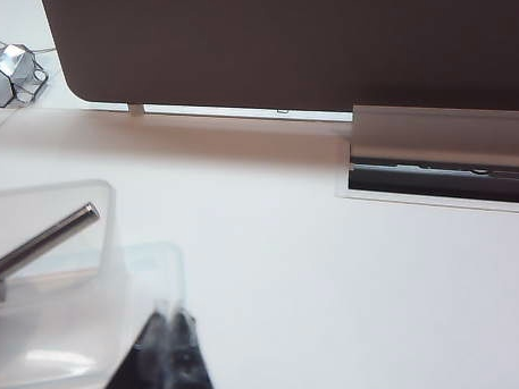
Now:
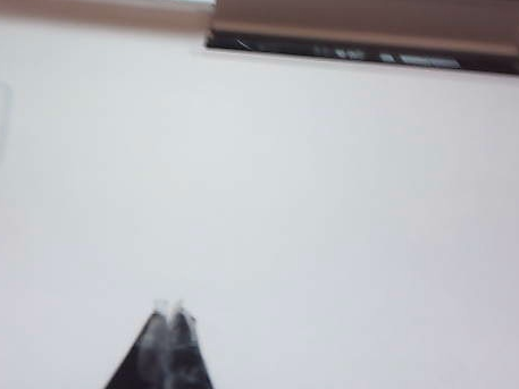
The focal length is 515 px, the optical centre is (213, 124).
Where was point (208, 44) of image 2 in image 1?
[350, 183]
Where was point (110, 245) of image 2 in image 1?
out of view
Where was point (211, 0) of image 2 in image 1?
[346, 119]
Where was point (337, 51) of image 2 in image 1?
[487, 181]
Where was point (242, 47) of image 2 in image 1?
[385, 181]
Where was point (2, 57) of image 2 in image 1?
[168, 209]
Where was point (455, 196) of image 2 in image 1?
out of view
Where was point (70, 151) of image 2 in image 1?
[243, 331]
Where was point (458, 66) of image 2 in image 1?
out of view
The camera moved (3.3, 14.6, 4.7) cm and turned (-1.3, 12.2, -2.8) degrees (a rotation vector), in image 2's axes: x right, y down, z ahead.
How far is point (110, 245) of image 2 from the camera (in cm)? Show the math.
In image 1: out of view, so can't triangulate
Estimated depth ≈ 31.8 cm
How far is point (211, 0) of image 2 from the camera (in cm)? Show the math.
In image 1: (346, 119)
Lens distortion: small
Without the rotation = (346, 119) rotated by (1.3, -12.2, 2.8) degrees = (234, 111)
Disparity in y = 111 - 0 = 111 px
Pixels from centre = 111 - 124 = -13 px
Depth = (focal length * move down - pixels from centre * move ahead) / disparity = (515 * 14.6 - (-13) * 4.7) / 111 = (7519 - (-61.1)) / 111 = 7580.1 / 111 = 68.3 cm
